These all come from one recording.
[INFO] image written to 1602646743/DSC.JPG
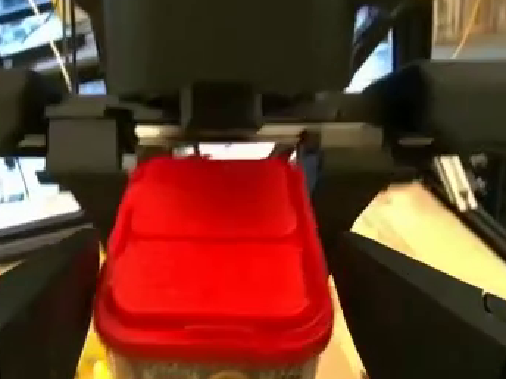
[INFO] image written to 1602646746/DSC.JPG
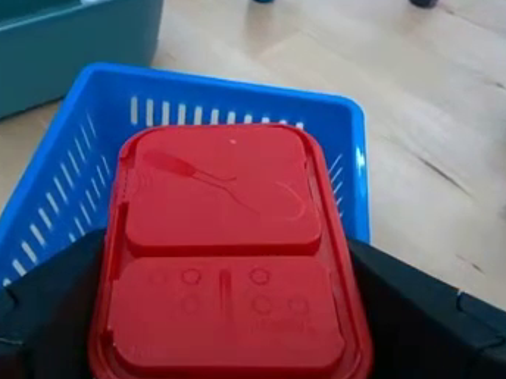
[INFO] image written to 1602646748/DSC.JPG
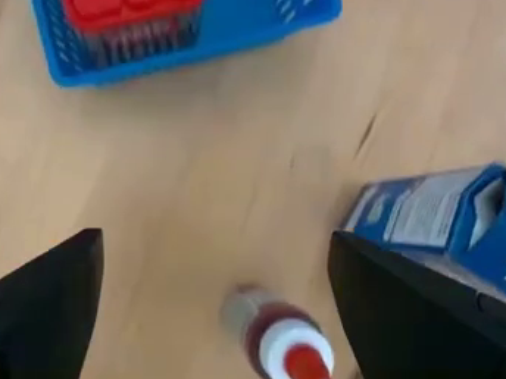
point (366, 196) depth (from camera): 11.4 inches
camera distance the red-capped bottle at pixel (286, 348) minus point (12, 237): -2.6 inches
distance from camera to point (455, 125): 12.8 inches
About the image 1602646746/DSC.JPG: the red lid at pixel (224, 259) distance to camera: 3.5 inches
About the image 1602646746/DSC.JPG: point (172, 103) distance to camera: 7.6 inches
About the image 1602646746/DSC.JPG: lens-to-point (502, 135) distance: 10.9 inches
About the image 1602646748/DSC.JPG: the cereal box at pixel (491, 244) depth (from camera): 7.4 inches
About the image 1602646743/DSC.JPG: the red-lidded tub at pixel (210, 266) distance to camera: 3.8 inches
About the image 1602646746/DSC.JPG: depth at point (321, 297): 3.3 inches
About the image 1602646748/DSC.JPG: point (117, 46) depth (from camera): 8.8 inches
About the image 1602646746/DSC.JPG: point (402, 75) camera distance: 11.8 inches
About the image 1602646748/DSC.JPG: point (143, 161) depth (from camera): 11.1 inches
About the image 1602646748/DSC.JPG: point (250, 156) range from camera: 11.6 inches
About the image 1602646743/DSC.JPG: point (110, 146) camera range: 5.4 inches
